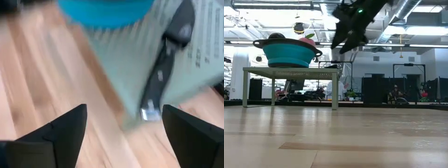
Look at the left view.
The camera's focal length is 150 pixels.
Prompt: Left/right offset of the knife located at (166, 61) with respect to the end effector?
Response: Should be 2.2 in to the right.

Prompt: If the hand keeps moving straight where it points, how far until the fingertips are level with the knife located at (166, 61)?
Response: Around 3.3 in forward.

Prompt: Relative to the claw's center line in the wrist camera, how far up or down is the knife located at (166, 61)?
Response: Move 0.8 in up.

